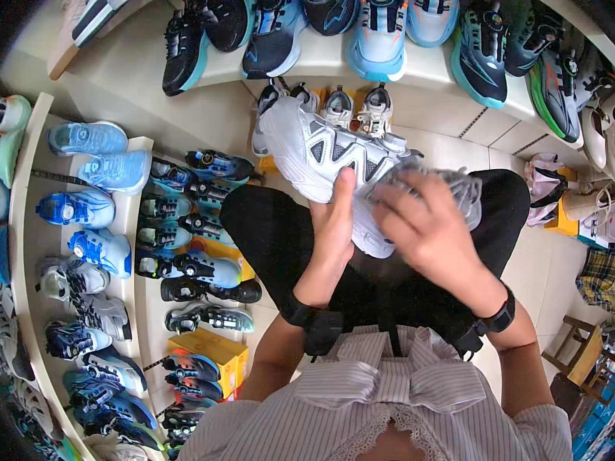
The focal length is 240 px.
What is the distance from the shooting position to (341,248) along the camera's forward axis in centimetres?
26.9

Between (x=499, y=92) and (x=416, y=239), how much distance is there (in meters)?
0.298

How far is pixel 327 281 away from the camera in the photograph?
0.906ft

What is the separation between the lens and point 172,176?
67.8 centimetres

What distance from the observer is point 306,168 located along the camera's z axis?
24.2 cm

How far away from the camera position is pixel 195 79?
37.5cm

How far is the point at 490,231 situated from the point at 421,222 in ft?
1.080

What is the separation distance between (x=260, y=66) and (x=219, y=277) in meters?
0.610

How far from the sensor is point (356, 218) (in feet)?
0.901

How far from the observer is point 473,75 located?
0.774 ft

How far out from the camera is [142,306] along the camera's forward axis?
2.188 feet

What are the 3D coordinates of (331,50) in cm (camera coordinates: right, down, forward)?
(3.8, -33.0, 33.8)

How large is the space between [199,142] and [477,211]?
0.722m

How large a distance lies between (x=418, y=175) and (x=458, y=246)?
0.075 meters

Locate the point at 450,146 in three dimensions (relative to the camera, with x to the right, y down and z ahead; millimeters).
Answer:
(602, -361, 826)

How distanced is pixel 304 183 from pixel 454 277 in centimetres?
18.2

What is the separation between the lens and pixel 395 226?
19.5 cm

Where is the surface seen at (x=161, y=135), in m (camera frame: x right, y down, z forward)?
(-0.451, -0.293, 0.585)

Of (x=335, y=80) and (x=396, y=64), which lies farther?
(x=335, y=80)
